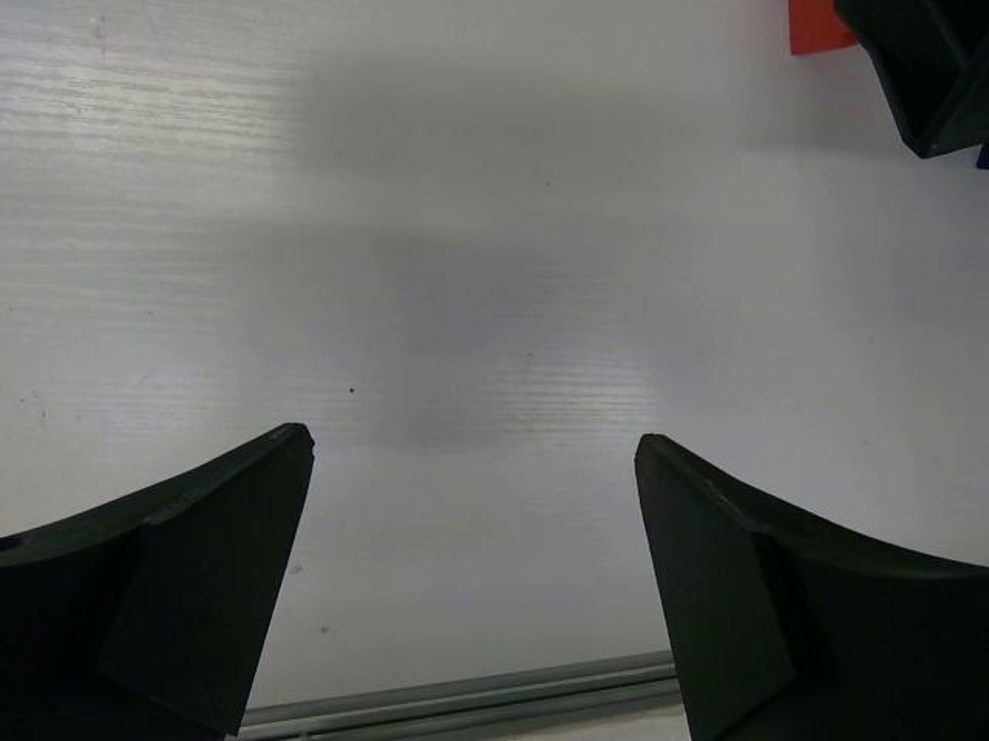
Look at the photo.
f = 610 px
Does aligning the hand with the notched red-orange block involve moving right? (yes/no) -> Yes
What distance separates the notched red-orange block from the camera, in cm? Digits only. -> 23.1
